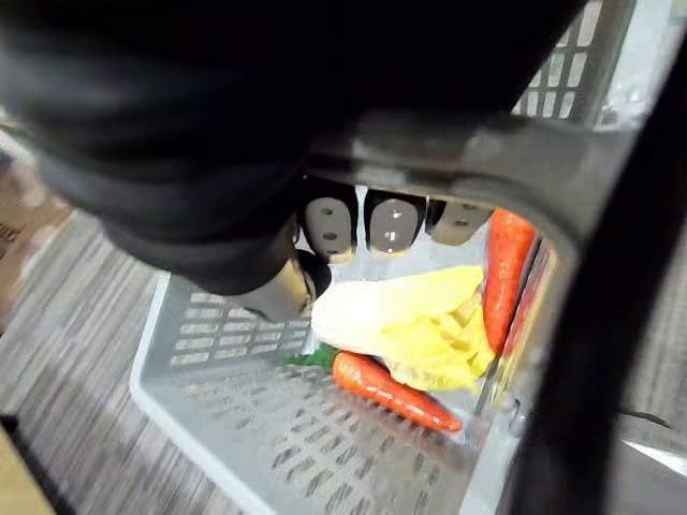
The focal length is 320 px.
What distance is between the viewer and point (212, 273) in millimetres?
72

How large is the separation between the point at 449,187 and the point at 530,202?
0.015 meters

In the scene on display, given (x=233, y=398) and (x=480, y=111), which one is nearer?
(x=480, y=111)

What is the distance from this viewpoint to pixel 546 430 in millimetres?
74

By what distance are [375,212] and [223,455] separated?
193mm

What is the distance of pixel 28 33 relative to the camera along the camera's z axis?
0.037 metres

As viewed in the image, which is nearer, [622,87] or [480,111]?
[480,111]

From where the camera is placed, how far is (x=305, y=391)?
1.015 feet

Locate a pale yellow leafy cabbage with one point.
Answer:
[408,317]

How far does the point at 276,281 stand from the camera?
0.295ft

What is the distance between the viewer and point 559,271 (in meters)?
0.067

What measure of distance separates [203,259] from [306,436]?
223 millimetres

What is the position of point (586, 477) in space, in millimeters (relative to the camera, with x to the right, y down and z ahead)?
(58, 48, 74)

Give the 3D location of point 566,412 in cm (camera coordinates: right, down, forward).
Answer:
(5.2, 3.2, 7.3)

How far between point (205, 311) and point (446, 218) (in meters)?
0.239

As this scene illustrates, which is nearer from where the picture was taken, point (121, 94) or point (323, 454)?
point (121, 94)

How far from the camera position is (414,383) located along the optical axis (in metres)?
0.298

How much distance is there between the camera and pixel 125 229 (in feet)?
0.216
